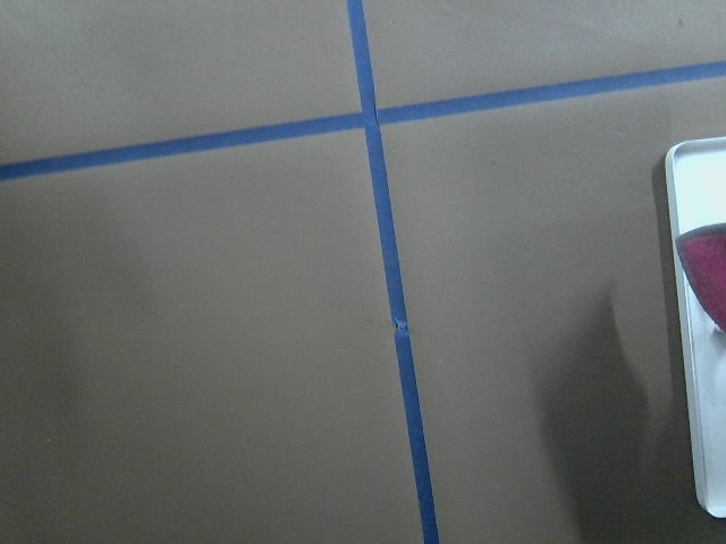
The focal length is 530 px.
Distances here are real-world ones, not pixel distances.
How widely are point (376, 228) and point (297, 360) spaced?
100 mm

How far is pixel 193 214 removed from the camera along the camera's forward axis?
34.0cm

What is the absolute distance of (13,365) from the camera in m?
0.343

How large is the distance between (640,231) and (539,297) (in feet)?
0.256

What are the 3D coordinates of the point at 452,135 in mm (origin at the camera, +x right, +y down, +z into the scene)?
(57, -90, 339)

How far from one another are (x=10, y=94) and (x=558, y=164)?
1.166 feet

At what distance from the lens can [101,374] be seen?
34.4 cm

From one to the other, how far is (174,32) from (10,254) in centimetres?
17.8

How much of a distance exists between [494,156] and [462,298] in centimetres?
9.4

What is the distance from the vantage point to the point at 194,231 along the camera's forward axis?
34.1 cm

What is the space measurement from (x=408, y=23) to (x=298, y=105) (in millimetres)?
88

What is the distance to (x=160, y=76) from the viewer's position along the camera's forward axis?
337 millimetres

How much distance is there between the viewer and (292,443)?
34.6 cm

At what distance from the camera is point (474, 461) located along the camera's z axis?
34.7 centimetres

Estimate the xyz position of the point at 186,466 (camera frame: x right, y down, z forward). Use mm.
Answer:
(-116, 126, 346)

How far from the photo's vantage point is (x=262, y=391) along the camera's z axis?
34.5 centimetres

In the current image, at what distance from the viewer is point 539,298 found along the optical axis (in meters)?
0.343

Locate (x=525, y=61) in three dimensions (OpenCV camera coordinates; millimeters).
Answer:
(104, -137, 338)
